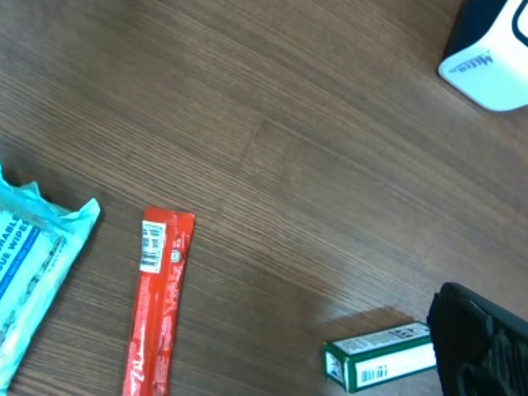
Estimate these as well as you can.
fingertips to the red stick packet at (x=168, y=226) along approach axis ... 17.4 cm.
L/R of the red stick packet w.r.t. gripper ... Left.
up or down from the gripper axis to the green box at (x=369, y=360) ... Down.
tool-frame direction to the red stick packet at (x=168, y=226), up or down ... Down.
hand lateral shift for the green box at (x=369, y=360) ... Right: 10.9 cm.
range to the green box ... 30.8 cm.
